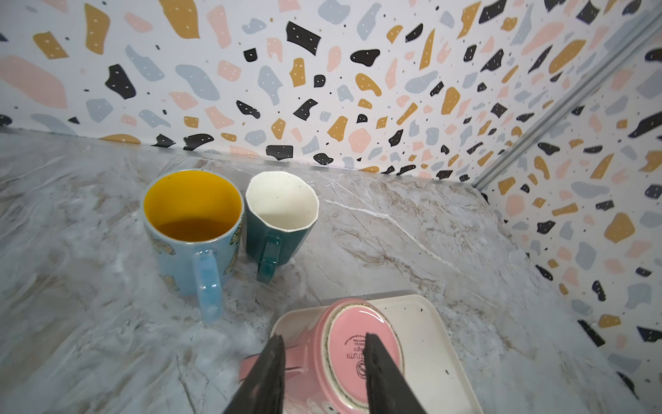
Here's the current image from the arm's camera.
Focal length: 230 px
Question: Would the pink mug at pixel (325, 365) have a bigger row number than the handle at pixel (205, 269) in an image array where row 0 is the top?
Answer: yes

Question: If the handle at pixel (205, 269) had to be moved to sit on the centre marker, should it go right or left?
Answer: right

Question: From the viewpoint of someone facing the lens, which side is the pink mug at pixel (325, 365) on when compared to the handle at pixel (205, 269), left or right?
Answer: left

Question: In OpenGL-style texture coordinates with v = 0 at the bottom of the image, which has the smaller v, the handle at pixel (205, 269) or the pink mug at pixel (325, 365)?
Answer: the pink mug

